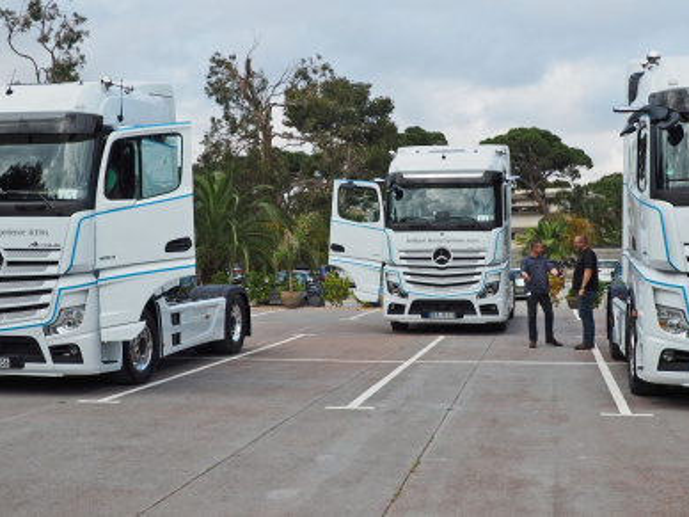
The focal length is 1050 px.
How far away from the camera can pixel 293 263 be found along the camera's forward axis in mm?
37111

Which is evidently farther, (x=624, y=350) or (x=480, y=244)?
(x=480, y=244)

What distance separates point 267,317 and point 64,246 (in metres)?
16.2

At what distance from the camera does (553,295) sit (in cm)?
3160

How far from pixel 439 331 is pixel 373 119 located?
3680cm

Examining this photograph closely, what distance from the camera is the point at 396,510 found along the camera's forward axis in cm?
622

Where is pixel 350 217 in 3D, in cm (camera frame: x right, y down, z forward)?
(12, -78, 2000)

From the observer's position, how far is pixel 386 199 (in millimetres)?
19956

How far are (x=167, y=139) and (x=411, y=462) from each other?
5.80m

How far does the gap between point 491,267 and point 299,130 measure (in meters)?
34.0

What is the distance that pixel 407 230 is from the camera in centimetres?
1953

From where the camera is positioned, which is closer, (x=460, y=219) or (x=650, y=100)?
(x=650, y=100)

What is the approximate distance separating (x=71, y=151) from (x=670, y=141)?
621cm

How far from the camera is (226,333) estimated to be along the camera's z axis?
16.1 m

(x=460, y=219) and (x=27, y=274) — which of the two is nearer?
(x=27, y=274)

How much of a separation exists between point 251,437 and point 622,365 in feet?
24.0

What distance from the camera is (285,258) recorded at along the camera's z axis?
34958 millimetres

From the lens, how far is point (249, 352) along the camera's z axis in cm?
1682

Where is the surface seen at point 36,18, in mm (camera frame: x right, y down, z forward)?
(-12672, -9864, 43602)

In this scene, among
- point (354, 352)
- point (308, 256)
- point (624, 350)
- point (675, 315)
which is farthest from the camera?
point (308, 256)

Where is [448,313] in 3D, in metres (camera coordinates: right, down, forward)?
(1.93, 1.02, 19.51)

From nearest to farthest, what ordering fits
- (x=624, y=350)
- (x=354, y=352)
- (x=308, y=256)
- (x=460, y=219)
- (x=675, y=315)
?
(x=675, y=315)
(x=624, y=350)
(x=354, y=352)
(x=460, y=219)
(x=308, y=256)

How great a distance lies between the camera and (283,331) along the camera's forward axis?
21548mm
